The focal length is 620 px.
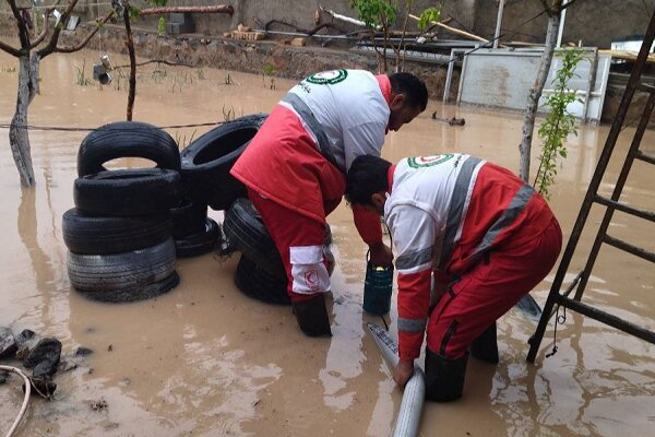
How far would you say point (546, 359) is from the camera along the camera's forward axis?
11.4 ft

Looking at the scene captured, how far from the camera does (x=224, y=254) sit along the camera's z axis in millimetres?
4645

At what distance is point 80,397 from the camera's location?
2910 millimetres

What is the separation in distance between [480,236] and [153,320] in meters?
1.99

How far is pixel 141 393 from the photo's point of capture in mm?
2971

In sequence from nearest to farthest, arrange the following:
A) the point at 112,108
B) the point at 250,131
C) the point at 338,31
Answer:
the point at 250,131 < the point at 112,108 < the point at 338,31

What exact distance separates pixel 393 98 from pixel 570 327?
71.2 inches

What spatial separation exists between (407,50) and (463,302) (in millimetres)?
11546

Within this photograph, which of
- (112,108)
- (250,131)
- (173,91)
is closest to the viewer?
(250,131)

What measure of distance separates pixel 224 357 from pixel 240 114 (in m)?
7.98

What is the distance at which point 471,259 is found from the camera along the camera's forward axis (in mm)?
2904

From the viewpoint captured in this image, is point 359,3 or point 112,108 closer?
point 359,3

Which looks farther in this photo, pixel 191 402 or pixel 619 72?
pixel 619 72

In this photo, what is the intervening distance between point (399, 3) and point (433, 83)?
2.74m

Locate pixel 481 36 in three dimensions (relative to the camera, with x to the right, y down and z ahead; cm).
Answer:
(341, -402, 1376)

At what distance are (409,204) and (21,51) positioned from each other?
4.39 m

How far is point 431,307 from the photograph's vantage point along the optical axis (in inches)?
138

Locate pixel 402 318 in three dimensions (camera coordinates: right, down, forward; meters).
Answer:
(0.35, 0.47, 2.90)

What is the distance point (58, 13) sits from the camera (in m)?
6.57

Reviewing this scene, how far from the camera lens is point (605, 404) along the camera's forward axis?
3.08 m

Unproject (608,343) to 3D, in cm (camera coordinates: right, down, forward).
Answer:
(166, 74, 368)

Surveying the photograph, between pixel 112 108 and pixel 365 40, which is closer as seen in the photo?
pixel 112 108

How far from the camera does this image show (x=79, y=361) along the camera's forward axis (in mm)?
3205
